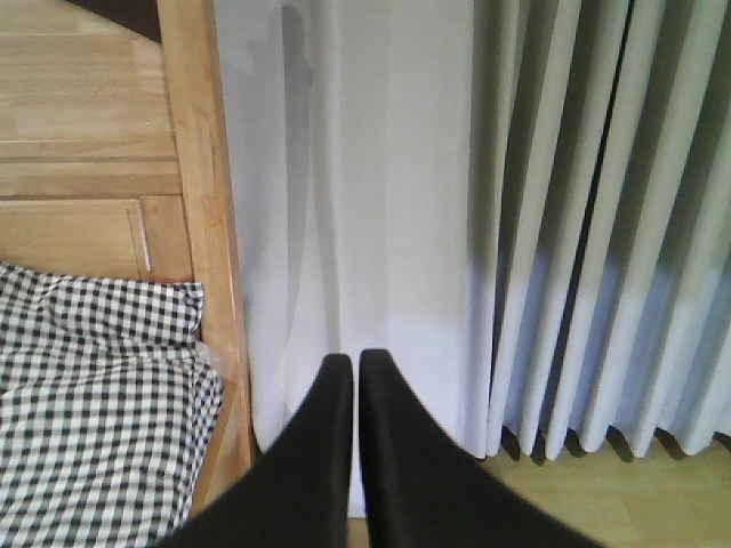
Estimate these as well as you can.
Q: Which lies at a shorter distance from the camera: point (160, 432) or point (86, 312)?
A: That's point (160, 432).
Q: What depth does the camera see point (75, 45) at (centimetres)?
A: Roughly 77.0 cm.
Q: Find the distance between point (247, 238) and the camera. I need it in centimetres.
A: 99.1 cm, roughly.
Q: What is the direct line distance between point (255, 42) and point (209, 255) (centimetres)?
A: I get 34.2 cm.
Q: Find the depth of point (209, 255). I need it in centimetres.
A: Somewhere near 88.1 cm.
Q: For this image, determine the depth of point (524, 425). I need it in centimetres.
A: 130.8 cm or so.
